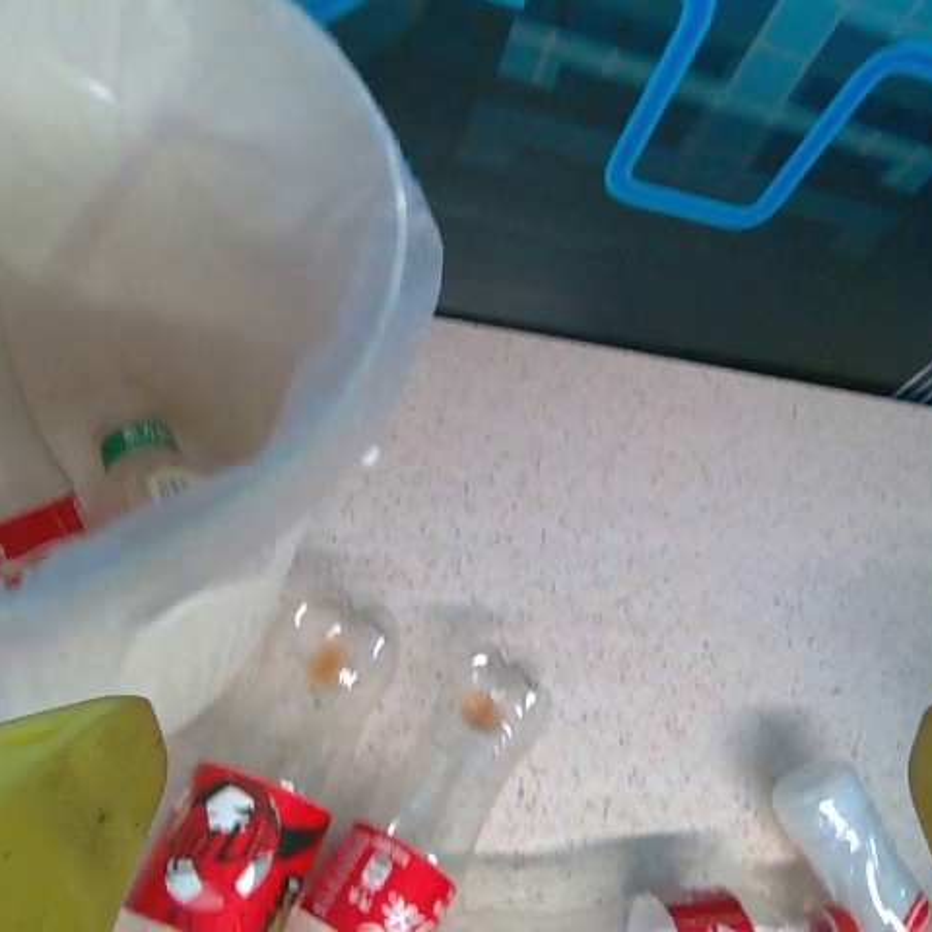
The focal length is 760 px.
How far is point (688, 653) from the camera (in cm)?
52.6
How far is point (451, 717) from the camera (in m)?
0.451
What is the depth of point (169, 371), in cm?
42.5
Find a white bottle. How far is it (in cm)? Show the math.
Position in the image: (824, 806)
Opposite edges: (820, 877), (888, 839)
Apparent size = √((888 - 820)² + (877 - 839)²) = 78 px
True size ≈ 4.6 cm
Depth = focal length · true size / apparent size = 760 · 4.6 / 78 = 44.8 cm
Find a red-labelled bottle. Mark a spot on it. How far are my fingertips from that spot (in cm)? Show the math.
Where the fingertips would meet: at (534, 742), depth ≈ 9.3 cm
Red-labelled bottle: at (393, 872), depth ≈ 34.7 cm
Forward = object depth - fingertip depth = 34.7 - 9.3 = 25.4 cm
Right of the fingertips ≈ -6.2 cm
Down from the fingertips ≈ 15.4 cm
Straight-line distance = √(forward² + right² + down²) = √(25.4² + (-6.2)² + 15.4²) = 30.3 cm
